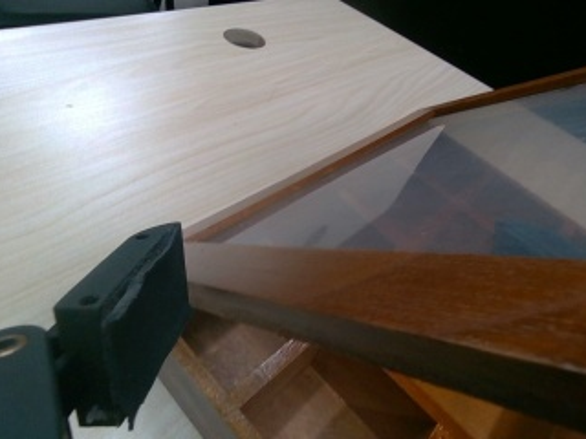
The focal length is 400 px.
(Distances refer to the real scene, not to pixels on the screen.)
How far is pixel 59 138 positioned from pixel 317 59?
300mm

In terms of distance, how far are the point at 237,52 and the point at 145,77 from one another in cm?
11.6

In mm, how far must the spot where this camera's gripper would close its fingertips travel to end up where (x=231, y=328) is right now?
124

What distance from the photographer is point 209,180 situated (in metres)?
0.292

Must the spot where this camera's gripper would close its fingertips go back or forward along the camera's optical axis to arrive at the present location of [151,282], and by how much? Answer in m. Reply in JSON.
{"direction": "back", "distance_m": 0.036}

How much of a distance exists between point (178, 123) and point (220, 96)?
6.0 cm

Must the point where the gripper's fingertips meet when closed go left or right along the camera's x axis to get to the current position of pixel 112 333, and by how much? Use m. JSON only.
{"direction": "left", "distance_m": 0.040}

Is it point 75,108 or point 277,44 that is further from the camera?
point 277,44

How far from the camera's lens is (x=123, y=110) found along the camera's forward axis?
1.057 ft

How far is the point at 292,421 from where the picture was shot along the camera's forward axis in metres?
0.190

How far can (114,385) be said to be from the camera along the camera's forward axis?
6.5 cm

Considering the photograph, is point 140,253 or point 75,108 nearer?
point 140,253

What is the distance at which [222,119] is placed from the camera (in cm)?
34.4

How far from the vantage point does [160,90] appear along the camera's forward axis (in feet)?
1.158

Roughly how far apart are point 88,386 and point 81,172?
0.239m

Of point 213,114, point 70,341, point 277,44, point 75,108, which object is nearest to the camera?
point 70,341

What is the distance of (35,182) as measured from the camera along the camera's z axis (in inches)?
10.02

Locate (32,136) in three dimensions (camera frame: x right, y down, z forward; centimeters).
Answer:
(-18.5, -5.9, 28.0)

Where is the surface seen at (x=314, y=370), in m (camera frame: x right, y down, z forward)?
(0.011, 0.080, 0.210)

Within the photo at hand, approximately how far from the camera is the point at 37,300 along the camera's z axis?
0.204 m

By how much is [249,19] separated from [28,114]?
306 millimetres

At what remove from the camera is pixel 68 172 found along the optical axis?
0.873ft

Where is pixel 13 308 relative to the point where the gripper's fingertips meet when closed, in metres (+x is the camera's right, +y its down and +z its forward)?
(-0.152, 0.038, 0.087)

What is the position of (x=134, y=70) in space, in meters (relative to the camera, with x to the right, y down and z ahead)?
(-0.146, -0.137, 0.364)

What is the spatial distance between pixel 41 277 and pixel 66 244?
24 mm

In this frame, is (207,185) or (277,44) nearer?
(207,185)

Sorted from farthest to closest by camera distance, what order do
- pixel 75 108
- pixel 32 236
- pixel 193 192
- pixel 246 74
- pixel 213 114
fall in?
pixel 246 74 → pixel 213 114 → pixel 75 108 → pixel 193 192 → pixel 32 236
